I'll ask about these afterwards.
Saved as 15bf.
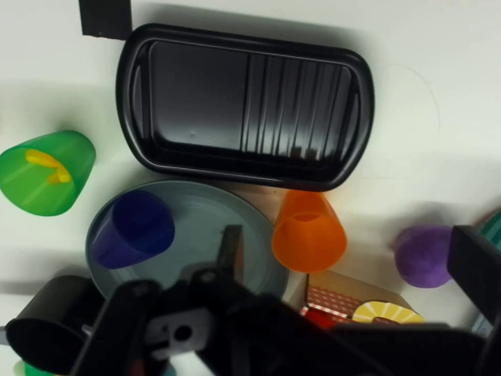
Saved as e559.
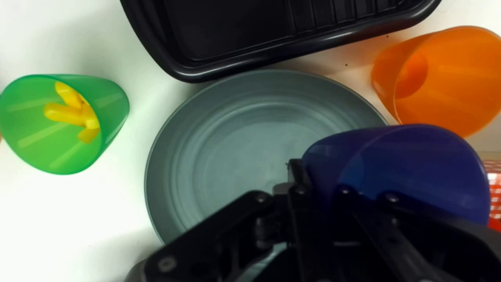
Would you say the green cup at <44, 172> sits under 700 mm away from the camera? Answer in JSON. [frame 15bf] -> {"answer": true}
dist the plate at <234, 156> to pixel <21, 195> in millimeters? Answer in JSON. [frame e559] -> {"answer_mm": 250}
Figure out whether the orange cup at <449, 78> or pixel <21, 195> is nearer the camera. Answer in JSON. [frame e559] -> {"answer": "orange cup at <449, 78>"}
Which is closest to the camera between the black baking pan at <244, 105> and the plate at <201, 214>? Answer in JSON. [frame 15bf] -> {"answer": "black baking pan"}
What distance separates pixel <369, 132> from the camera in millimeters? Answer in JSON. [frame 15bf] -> {"answer_mm": 382}
